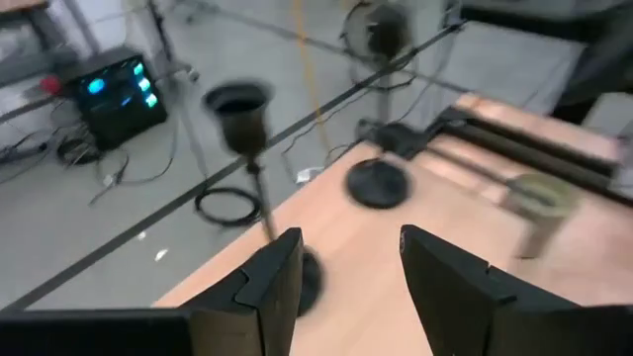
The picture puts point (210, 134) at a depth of 207 centimeters.
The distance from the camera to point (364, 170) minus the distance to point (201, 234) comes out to -116 centimeters.
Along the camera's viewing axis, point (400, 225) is 30 centimeters out.
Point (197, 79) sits 264 centimeters from the camera.
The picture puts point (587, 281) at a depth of 41 centimeters.
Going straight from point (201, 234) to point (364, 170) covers 133 centimeters.
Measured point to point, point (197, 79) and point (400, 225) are 273 centimeters apart.
